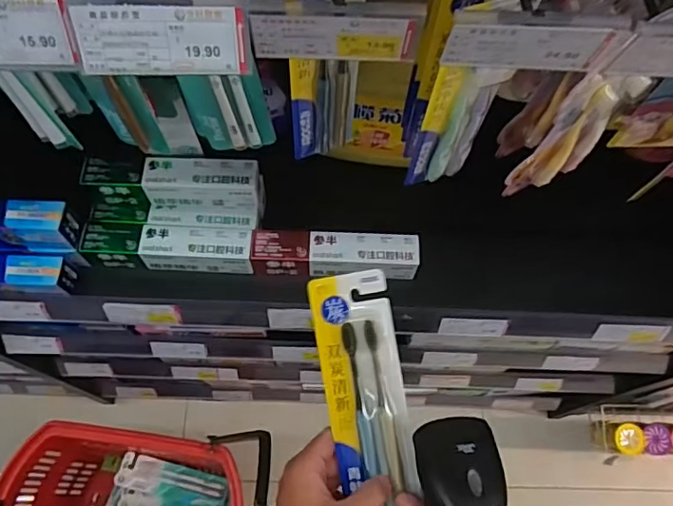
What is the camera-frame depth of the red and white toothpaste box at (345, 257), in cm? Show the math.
Edge pixels: (249, 251), (420, 257)
Actual size parallel to the image plane ≈ 23.5 cm
Size in the image = √((420 − 249)² + (257 − 251)²) = 171 px
Focal length ≈ 540 px
Depth = focal length × actual size / size in the image = 540 × 23.5 / 171 = 74.2 cm
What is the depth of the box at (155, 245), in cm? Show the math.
Edge pixels: (80, 243), (251, 251)
Actual size parallel to the image plane ≈ 23.5 cm
Size in the image = √((251 − 80)² + (251 − 243)²) = 171 px
Depth = focal length × actual size / size in the image = 540 × 23.5 / 171 = 74.2 cm
